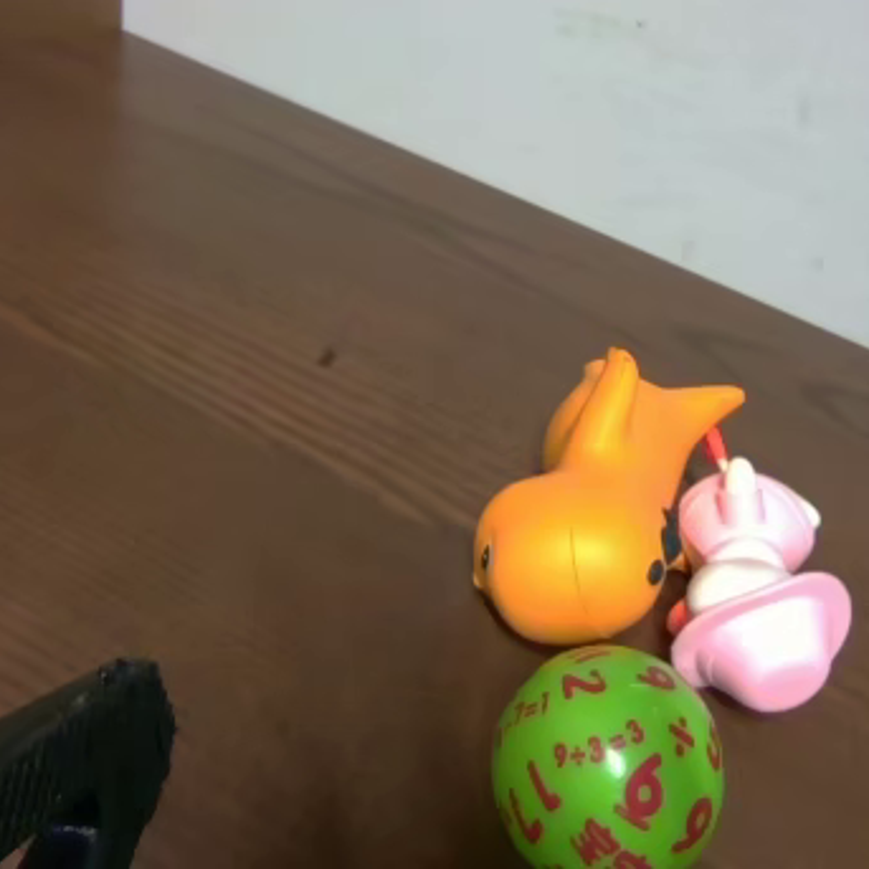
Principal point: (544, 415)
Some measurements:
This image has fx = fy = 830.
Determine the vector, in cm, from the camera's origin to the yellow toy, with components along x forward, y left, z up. [27.4, -0.8, -4.9]
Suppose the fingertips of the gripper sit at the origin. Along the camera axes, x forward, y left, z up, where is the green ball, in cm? [11.6, -1.7, -6.0]
